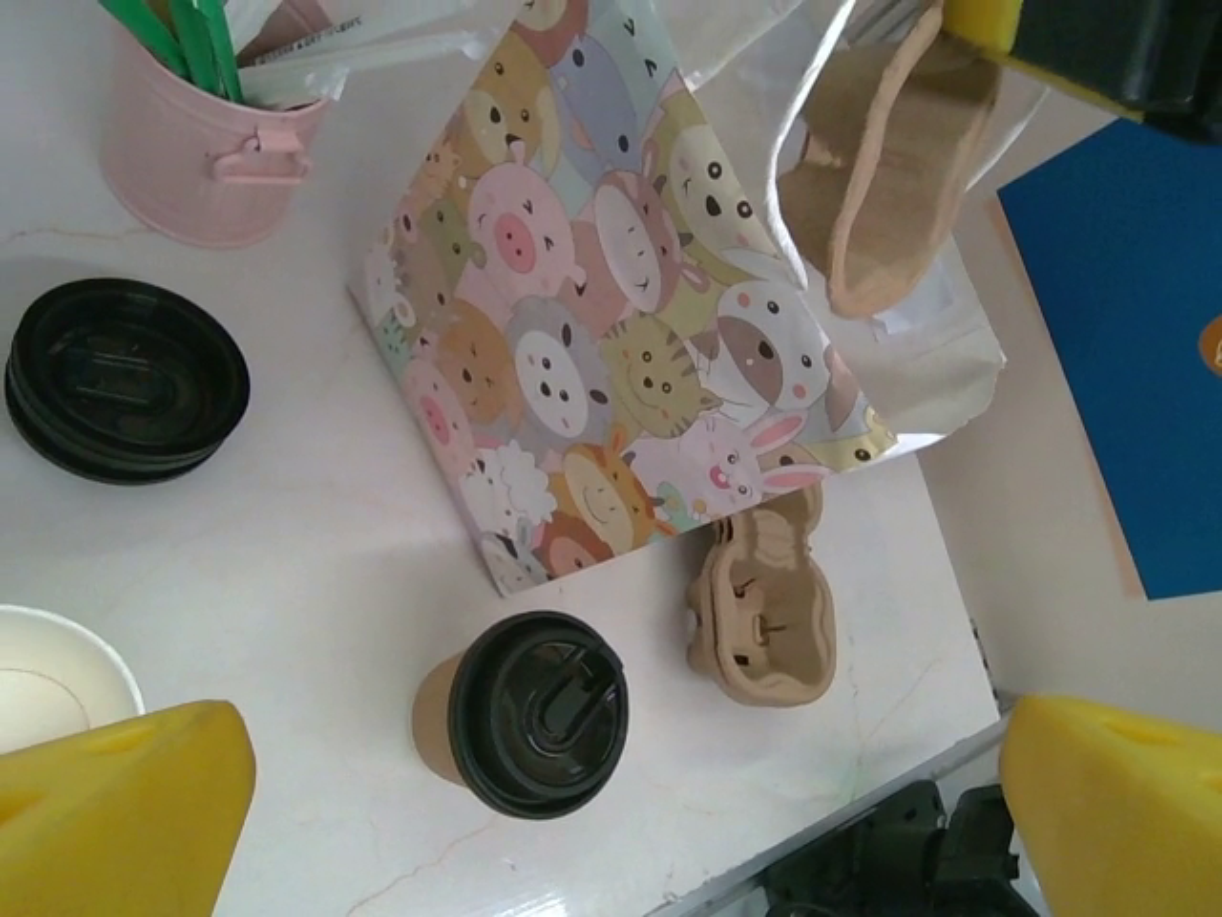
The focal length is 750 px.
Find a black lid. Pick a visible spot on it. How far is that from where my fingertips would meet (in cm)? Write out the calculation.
Where the fingertips would meet: at (624, 737), depth ≈ 9.4 cm
Black lid: at (541, 688), depth ≈ 32.2 cm
Forward = object depth − fingertip depth = 32.2 − 9.4 = 22.8 cm
Right of the fingertips ≈ -3.2 cm
Down from the fingertips ≈ 6.4 cm
Total distance = √(forward² + right² + down²) = √(22.8² + (-3.2)² + 6.4²) = 23.9 cm
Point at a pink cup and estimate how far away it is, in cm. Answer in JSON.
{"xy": [205, 167], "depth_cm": 34.8}
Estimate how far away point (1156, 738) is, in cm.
7.7
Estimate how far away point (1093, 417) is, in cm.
69.2
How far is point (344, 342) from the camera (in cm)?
43.4
